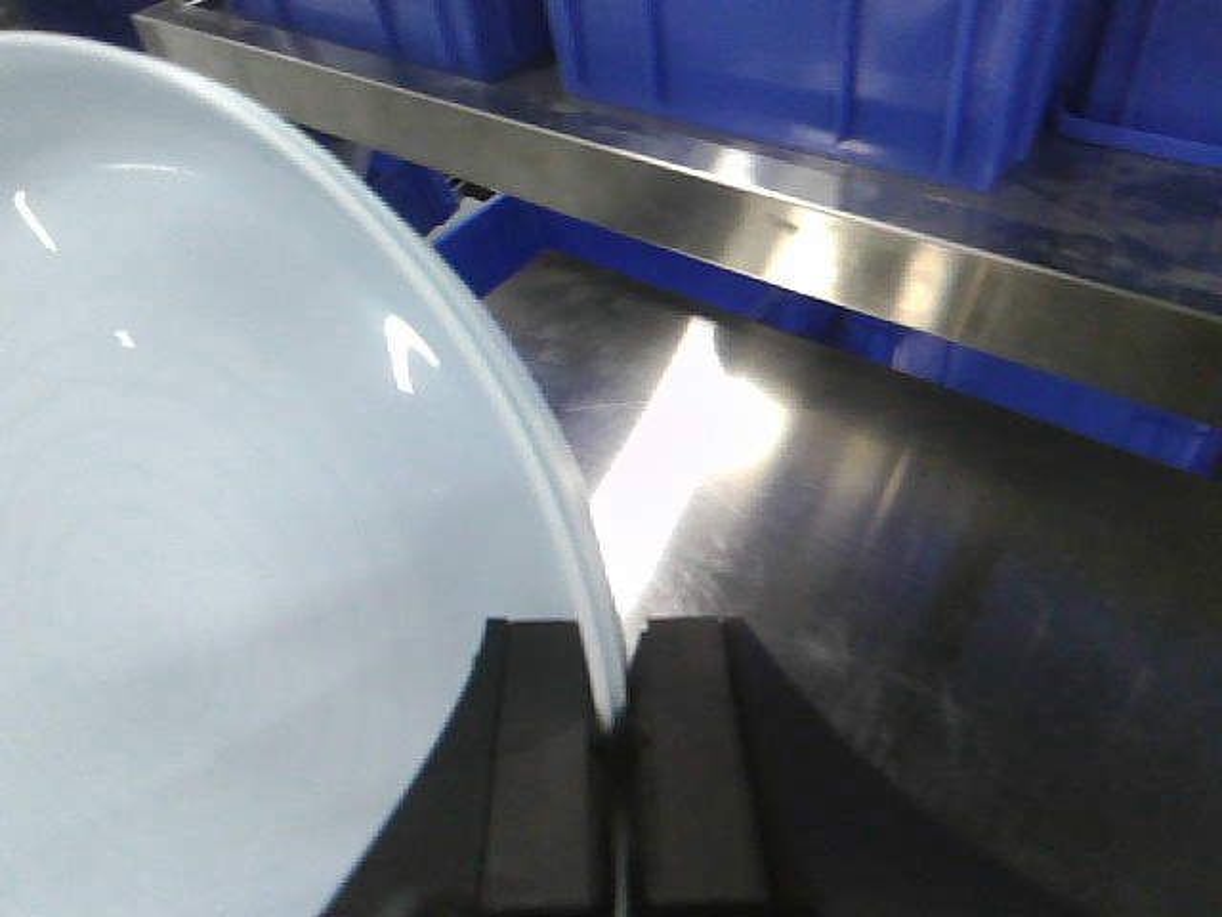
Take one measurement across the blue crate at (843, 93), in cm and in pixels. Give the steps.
Real size ≈ 28.0 cm
Edges: (575, 93), (1051, 93)
Apparent size = 1051 - 575 = 476 px
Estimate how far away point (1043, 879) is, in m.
0.354
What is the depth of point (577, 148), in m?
0.552
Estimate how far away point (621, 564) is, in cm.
47.6
